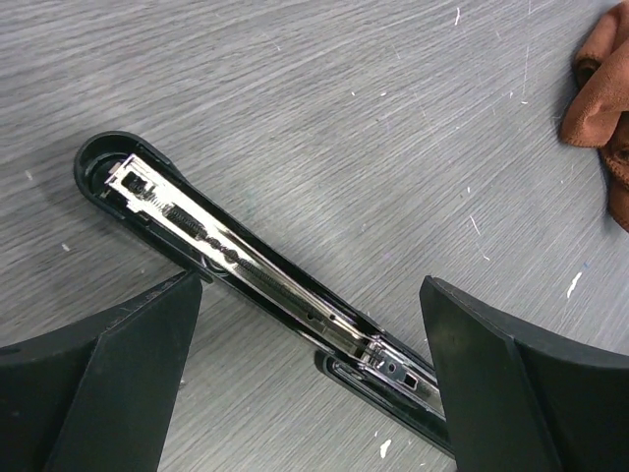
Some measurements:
Could you estimate how much farther the spot at (426, 391) is from the camera than the spot at (473, 383), in centimetres? Round it. Leave out the unit.
10

Is the spot at (144, 186) less than 23 cm out from the lens?
yes

Estimate the real-world distance between the spot at (110, 295) and the stapler at (226, 246). In centimetres, please. Round it. Leave out the unit.
5

